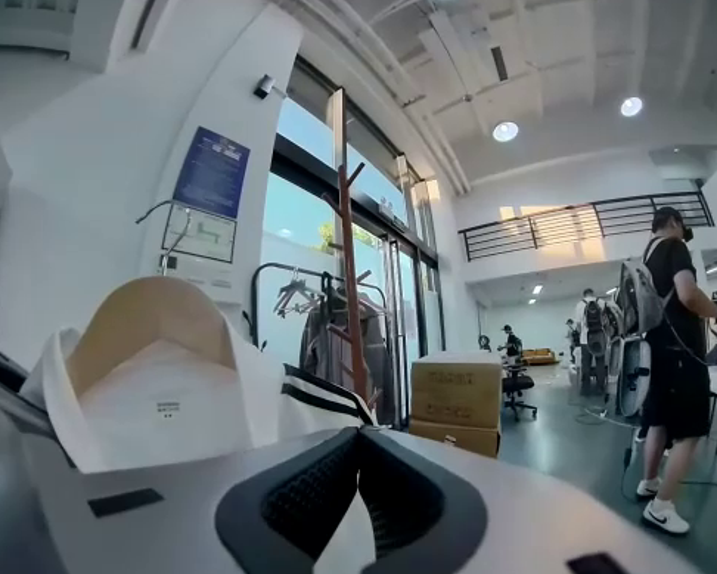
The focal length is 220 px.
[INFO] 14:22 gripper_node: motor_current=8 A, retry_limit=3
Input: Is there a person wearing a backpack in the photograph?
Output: Yes, a person on the right is wearing a backpack.
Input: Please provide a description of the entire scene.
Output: The scene is a spacious white-walled room with a high ceiling, a railed balcony and a smooth floor. A wooden coat tree and a metal rack with hangers and garments stand by the tall windows, near stacked cardboard boxes. A person in dark clothing with a backpack stands on the right, and other people are visible in the background.
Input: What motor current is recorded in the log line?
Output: The motor current is 8 A.
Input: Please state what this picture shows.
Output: The picture shows a bright indoor workspace with tall windows, clothing racks, cardboard boxes and several people, viewed from behind a gripper with dark jaws.
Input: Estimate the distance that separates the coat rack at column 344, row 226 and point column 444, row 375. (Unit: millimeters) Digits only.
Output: 659
